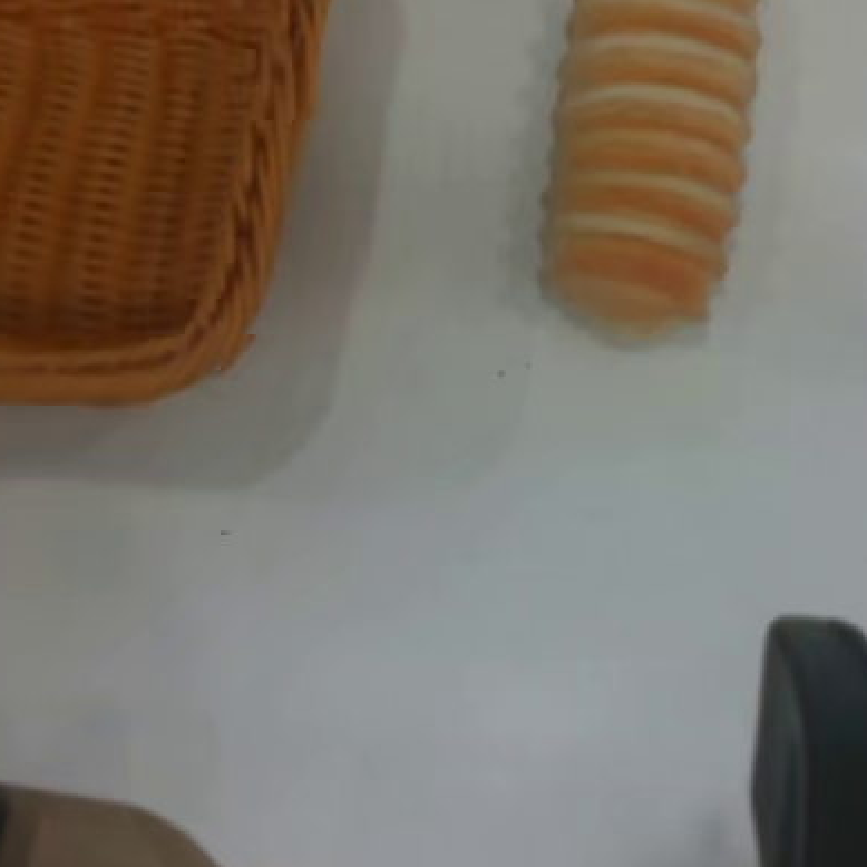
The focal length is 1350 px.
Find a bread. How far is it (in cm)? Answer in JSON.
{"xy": [651, 121], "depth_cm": 42.4}
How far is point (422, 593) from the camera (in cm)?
42.6
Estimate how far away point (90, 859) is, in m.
0.409
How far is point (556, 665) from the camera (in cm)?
41.5
